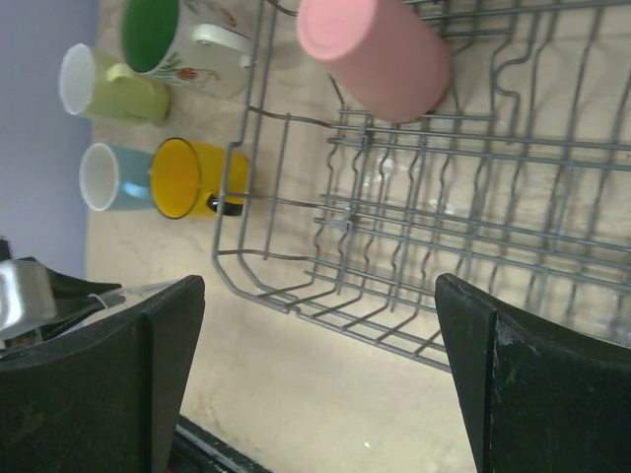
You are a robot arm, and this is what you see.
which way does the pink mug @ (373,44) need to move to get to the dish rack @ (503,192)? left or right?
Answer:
Right
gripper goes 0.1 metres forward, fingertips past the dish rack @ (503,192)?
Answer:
No
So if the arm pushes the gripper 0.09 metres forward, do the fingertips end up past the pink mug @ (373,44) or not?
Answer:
No
